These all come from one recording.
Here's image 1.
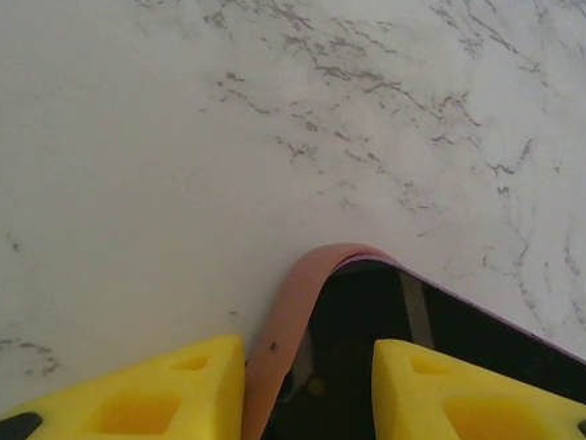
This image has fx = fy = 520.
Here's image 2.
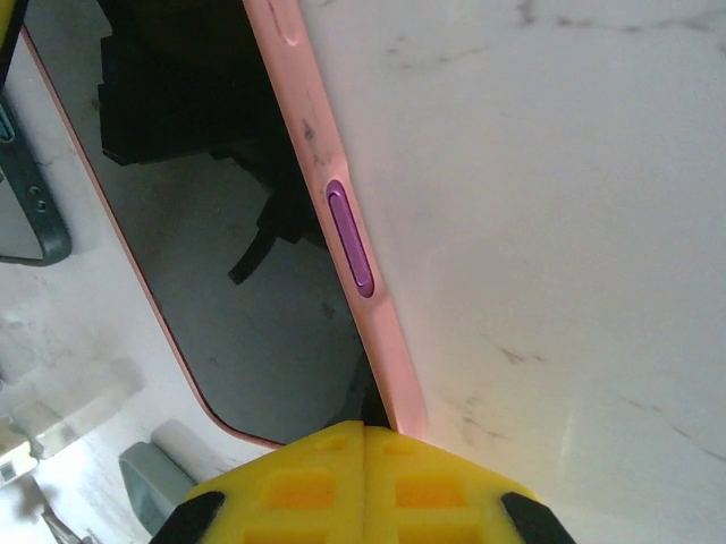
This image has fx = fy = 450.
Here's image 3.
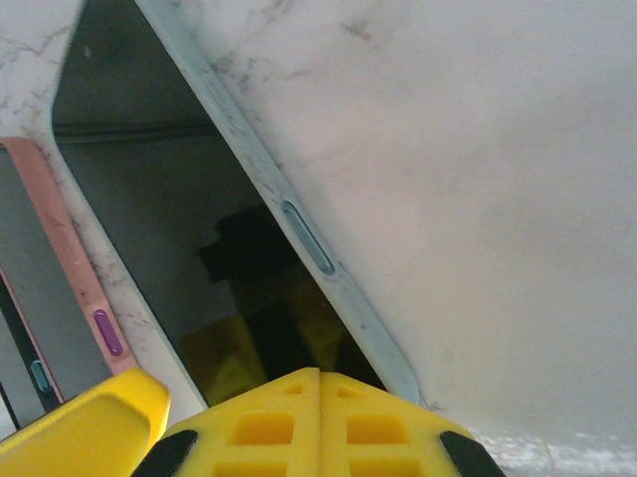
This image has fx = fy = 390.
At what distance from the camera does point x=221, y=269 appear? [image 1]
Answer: around 9.9 cm
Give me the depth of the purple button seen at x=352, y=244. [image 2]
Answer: around 7.9 cm
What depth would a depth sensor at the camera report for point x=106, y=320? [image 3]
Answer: around 16.8 cm
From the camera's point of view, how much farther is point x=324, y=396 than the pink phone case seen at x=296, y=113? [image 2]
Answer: around 2.6 cm
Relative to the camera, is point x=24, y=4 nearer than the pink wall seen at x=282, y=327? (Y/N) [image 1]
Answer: Y
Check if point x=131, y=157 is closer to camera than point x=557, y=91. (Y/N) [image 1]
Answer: Y
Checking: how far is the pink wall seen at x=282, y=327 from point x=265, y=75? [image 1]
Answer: around 5.1 cm
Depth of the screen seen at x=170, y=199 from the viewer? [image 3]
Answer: around 12.7 cm
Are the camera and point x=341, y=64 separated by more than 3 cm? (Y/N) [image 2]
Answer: Y
